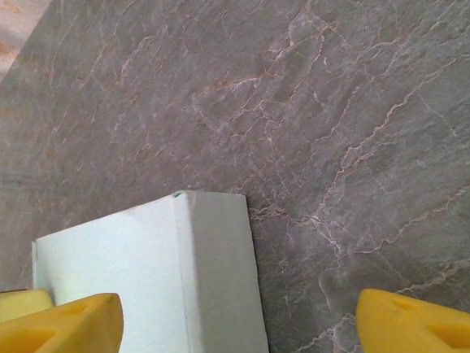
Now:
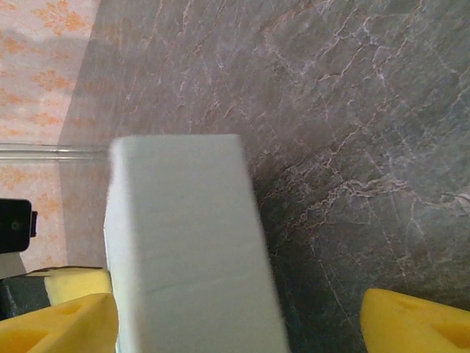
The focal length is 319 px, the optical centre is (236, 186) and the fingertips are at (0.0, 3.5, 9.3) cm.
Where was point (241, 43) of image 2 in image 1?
[172, 101]
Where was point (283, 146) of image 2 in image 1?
[202, 182]
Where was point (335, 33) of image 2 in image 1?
[241, 106]
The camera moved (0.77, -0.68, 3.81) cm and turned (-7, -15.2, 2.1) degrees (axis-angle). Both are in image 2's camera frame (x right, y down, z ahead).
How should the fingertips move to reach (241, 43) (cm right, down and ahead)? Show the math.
Match in image 1: (172, 101)
Lens distortion: small, but there's too little parallax to triangulate reliably
Estimated depth ~ 15.1 cm
Right of the camera = (x - centre x) * depth / focal length = (241 - 236) * 15.1 / 319 = 0.2 cm
Down from the camera = (y - centre y) * depth / focal length = (43 - 186) * 15.1 / 319 = -6.8 cm
Offset = (right, down, depth) - fingertips = (0.2, -6.8, 15.1) - (0.0, 3.5, 9.3) = (0.2, -10.3, 5.8) cm
Between the fingers? no
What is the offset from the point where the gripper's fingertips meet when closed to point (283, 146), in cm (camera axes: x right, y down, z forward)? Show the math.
Match in image 1: (202, 182)
Lens distortion: small
Without the rotation = (202, 182) rotated by (7, 15.2, -2.1) degrees = (286, 142)
Shift in y = 142 - 146 = -4 px, too small to triangulate
Estimated depth ~ 13.1 cm
Right of the camera = (x - centre x) * depth / focal length = (283 - 236) * 13.1 / 319 = 1.9 cm
Down from the camera = (y - centre y) * depth / focal length = (146 - 186) * 13.1 / 319 = -1.6 cm
Offset = (right, down, depth) - fingertips = (1.9, -1.6, 13.1) - (0.0, 3.5, 9.3) = (1.9, -5.1, 3.8) cm
Between the fingers? no
